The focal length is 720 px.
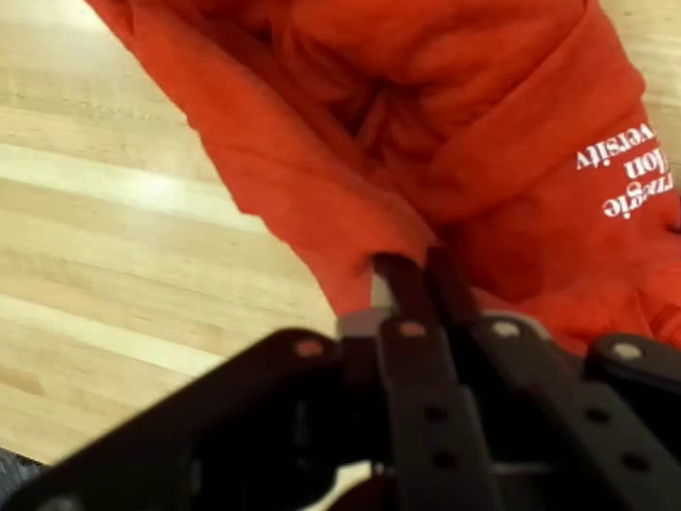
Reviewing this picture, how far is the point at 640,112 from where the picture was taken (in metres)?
0.262

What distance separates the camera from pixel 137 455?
9.2cm

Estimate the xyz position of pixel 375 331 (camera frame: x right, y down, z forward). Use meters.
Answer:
(0.006, 0.014, 0.137)

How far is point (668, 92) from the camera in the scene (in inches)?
11.29

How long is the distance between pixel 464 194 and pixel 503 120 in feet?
0.106

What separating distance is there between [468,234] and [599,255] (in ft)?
0.157

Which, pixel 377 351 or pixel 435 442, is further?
pixel 377 351

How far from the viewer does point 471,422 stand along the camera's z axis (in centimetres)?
9.7

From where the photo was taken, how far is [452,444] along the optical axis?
0.302 ft

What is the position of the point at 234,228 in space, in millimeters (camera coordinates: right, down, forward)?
(-60, -15, 402)

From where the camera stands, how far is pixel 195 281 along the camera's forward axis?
1.436 feet

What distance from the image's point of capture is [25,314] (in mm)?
519

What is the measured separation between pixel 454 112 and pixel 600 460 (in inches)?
7.26

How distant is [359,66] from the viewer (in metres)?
0.264

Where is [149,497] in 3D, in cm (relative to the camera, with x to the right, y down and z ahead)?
(-2.3, 2.9, 8.6)

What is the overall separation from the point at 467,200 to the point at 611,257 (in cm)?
5.7

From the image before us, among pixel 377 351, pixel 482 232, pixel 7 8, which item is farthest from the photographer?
pixel 7 8

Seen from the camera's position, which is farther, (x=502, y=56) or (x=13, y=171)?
(x=13, y=171)

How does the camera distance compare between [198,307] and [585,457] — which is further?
[198,307]

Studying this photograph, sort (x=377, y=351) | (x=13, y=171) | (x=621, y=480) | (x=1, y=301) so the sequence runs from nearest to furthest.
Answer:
(x=621, y=480) < (x=377, y=351) < (x=13, y=171) < (x=1, y=301)

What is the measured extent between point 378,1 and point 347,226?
0.106 meters

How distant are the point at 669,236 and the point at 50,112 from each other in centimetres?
32.1

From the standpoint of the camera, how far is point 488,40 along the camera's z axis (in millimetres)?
242
